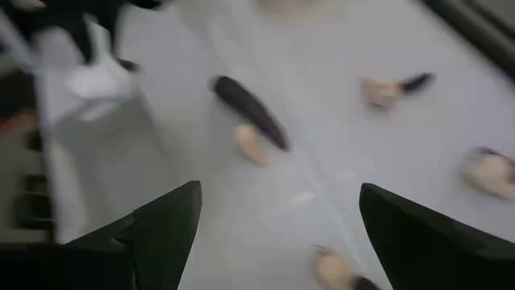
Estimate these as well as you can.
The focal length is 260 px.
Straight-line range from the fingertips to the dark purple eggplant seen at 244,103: 31.0 cm.
